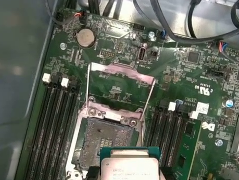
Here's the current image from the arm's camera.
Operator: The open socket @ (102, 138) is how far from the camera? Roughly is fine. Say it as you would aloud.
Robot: Twenty-two centimetres.
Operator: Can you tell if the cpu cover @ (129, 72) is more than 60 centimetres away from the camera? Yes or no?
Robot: No.
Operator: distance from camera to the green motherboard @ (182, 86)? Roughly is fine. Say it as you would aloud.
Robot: Twenty-three centimetres.
